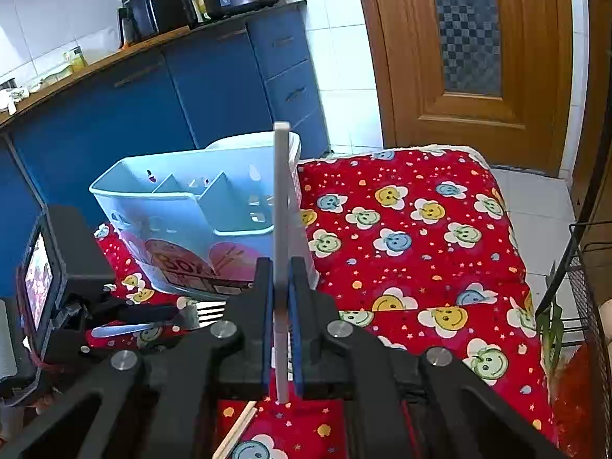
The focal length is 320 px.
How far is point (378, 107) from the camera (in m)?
1.405
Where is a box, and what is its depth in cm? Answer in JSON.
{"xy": [192, 209], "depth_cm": 22.3}
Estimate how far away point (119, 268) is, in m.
0.390
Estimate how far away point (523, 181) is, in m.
1.094
